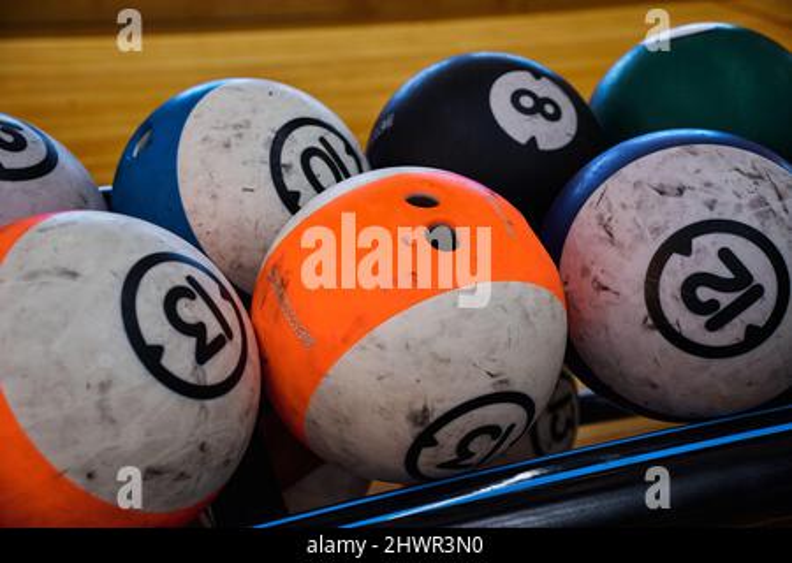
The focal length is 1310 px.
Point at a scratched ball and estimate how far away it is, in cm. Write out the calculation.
Location: (410, 326)
Opposite edges: (365, 175), (453, 474)
Size in pixels = √((453 - 365)² + (474 - 175)²) = 312 px
True size ≈ 21.3 cm
Depth = focal length × true size / size in pixels = 1310 × 21.3 / 312 = 89.4 cm
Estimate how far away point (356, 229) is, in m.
0.90
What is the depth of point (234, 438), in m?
0.89
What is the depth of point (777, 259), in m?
0.94
